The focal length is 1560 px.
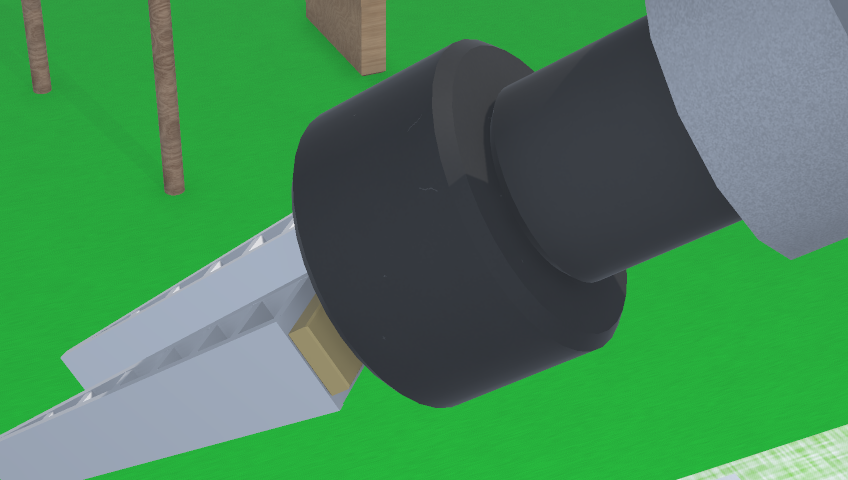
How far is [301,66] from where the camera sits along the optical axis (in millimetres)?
2484

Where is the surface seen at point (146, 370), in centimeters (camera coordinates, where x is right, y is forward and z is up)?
(-7.3, 40.9, -3.4)

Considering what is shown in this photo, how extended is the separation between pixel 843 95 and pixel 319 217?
12.3 centimetres

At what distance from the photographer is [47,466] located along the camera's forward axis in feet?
1.411

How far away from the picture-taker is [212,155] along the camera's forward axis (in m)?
2.241

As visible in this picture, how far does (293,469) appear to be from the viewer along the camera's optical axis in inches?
65.99

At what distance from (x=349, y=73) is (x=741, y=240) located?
28.20 inches

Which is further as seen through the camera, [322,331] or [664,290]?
[664,290]

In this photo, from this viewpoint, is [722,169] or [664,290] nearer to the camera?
[722,169]

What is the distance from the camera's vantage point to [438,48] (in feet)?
8.354

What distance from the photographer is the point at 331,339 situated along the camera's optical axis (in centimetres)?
36.7

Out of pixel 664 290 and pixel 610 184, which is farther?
pixel 664 290

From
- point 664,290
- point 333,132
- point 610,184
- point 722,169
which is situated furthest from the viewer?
point 664,290

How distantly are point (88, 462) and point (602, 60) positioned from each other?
7.06 inches

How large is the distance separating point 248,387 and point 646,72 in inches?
4.81

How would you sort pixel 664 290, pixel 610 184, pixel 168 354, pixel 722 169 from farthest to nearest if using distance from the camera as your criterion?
pixel 664 290
pixel 168 354
pixel 610 184
pixel 722 169

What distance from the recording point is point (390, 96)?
1.207 feet

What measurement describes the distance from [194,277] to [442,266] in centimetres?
13.5

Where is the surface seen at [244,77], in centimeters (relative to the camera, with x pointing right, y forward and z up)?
(-28.1, 244.9, 25.4)

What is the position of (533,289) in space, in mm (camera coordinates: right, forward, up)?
(25, 353, -11)

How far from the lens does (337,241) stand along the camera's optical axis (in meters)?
0.361

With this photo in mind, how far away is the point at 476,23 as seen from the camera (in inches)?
103.51
